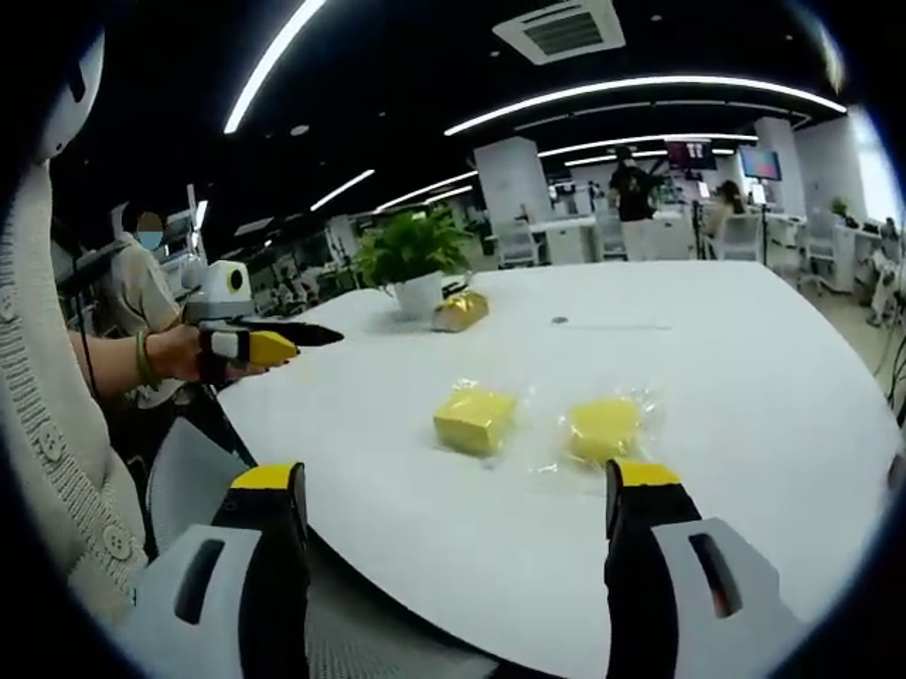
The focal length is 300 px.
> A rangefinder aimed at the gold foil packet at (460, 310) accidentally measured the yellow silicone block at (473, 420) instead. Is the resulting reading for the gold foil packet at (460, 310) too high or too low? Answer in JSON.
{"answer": "too low"}
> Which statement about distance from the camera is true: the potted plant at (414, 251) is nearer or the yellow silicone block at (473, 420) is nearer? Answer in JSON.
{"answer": "the yellow silicone block is nearer"}
